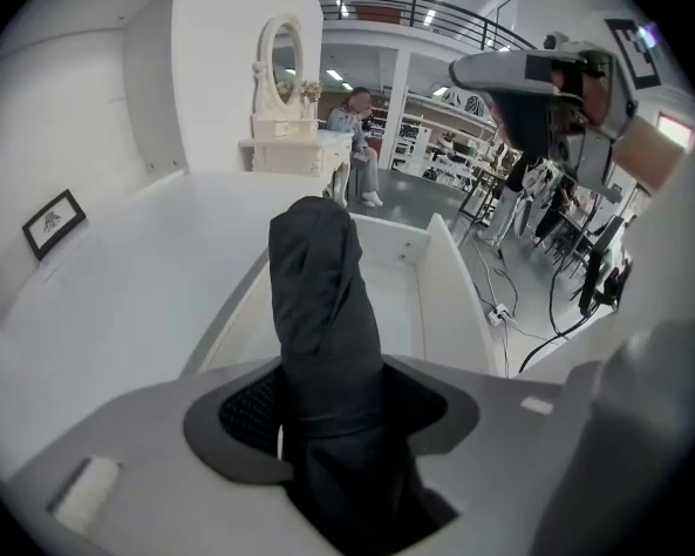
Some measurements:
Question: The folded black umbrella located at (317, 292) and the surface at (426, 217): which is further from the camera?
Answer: the surface at (426, 217)

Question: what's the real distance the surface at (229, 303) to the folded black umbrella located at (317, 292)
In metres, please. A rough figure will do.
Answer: about 0.08 metres

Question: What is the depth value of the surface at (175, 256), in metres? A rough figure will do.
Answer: about 0.13 metres

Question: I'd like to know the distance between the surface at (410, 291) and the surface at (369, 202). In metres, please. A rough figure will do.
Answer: about 1.88 metres

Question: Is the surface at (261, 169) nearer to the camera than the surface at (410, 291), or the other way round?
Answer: the surface at (410, 291)

